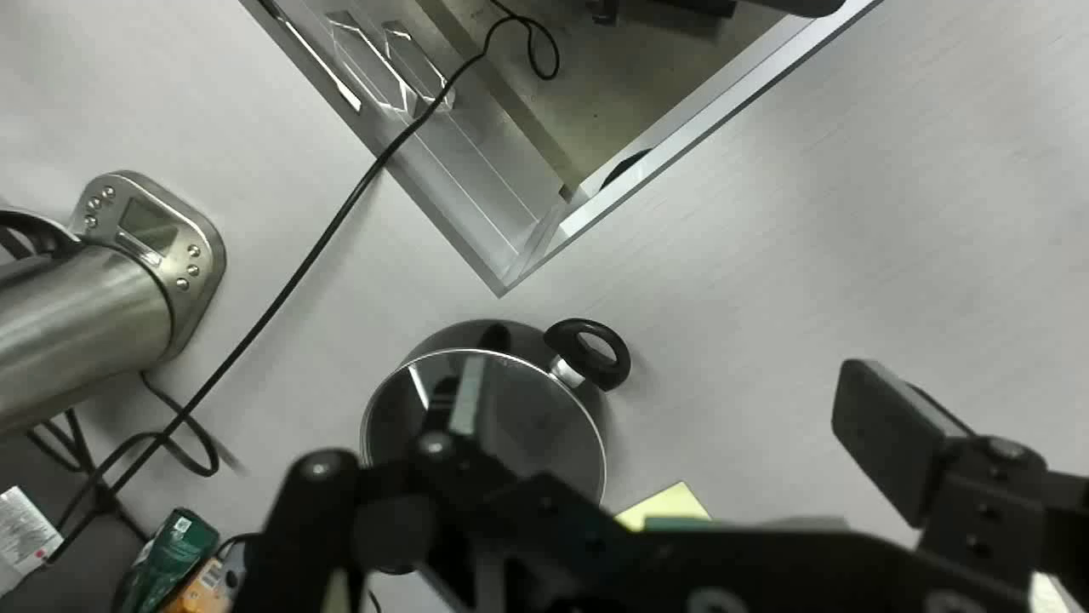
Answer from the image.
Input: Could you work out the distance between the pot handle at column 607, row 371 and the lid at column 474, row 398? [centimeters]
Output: 43.4 cm.
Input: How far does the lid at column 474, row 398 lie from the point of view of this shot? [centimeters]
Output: 13.3 cm.
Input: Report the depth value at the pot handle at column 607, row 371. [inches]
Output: 22.0 in.
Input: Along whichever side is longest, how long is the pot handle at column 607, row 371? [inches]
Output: 3.1 in.
